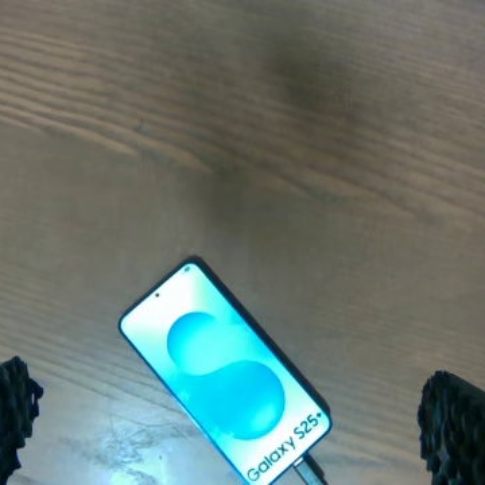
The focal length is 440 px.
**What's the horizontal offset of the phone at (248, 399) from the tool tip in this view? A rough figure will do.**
15 millimetres right

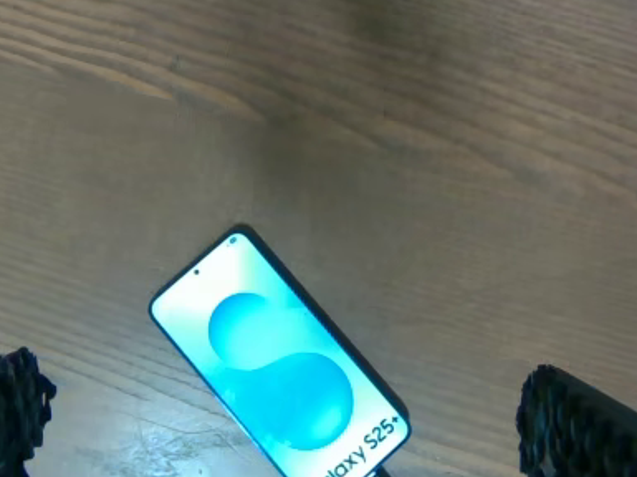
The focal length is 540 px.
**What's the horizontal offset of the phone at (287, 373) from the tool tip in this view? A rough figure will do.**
3 millimetres right

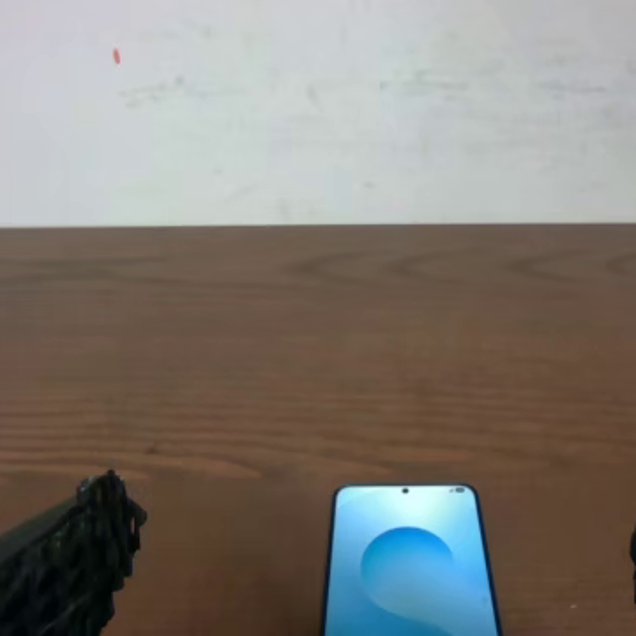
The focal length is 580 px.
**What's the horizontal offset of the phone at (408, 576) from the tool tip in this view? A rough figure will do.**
11 millimetres right

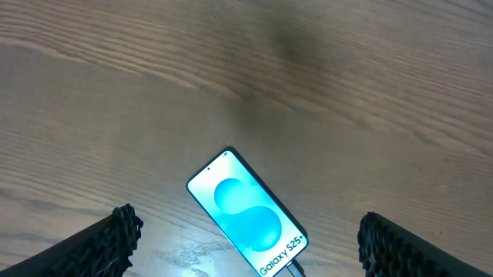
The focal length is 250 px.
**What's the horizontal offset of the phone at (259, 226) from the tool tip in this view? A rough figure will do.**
14 millimetres right

